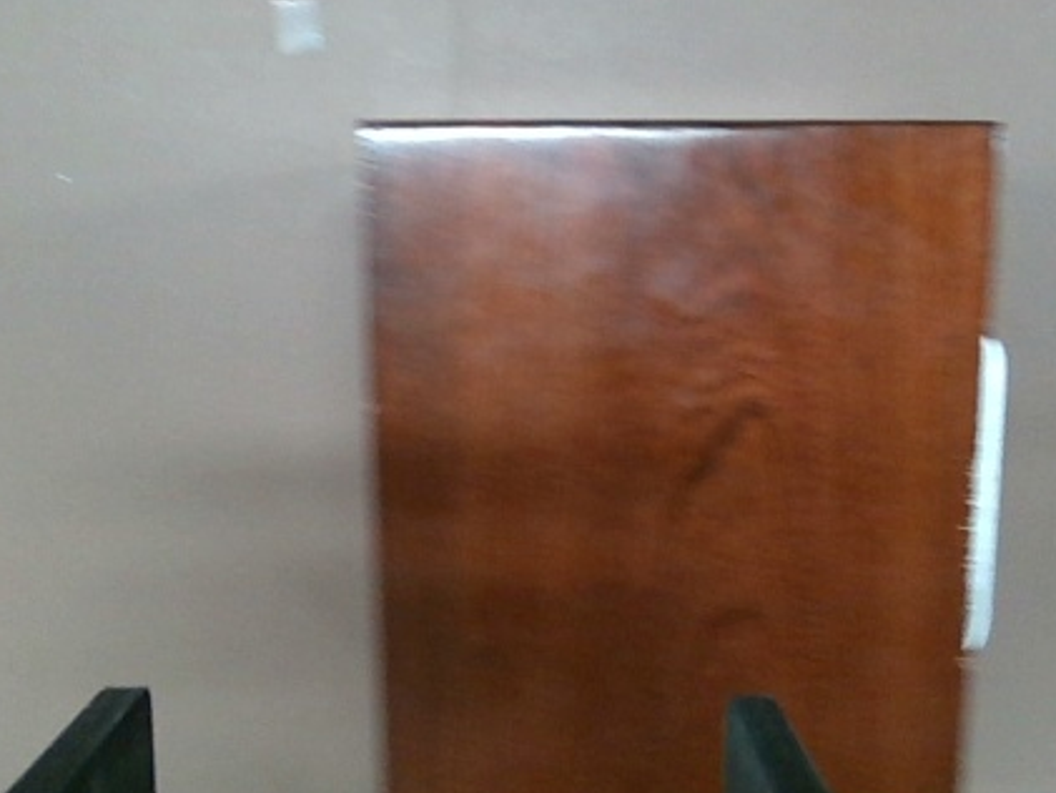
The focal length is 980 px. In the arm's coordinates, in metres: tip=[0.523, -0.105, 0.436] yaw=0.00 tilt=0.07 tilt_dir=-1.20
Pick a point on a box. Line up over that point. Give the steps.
Box: pixel (681, 518)
Spot straight below the gripper: (460, 414)
Gap right in the image ≈ 0.090 m
Gap up in the image ≈ -0.047 m
Image right, in the arm's axes = (cos(yaw), sin(yaw)) = (cos(0.00), sin(0.00)) = (1.000, 0.000)
Image up, in the arm's axes = (-sin(yaw), cos(yaw)) = (0.000, 1.000)
Move = gap right × image right + gap up × image up = 0.090 × (1.000, 0.000) + (-0.047) × (0.000, 1.000) = (0.090, -0.047) m
Goal = tip + move = (0.523, -0.105) + (0.090, -0.047) = (0.613, -0.152) m
Length of the move = √(0.090² + (-0.047)²) = 0.102 m
Lined up to begin with (within 0.02 m)? 0.102 ≥ 0.02, so no
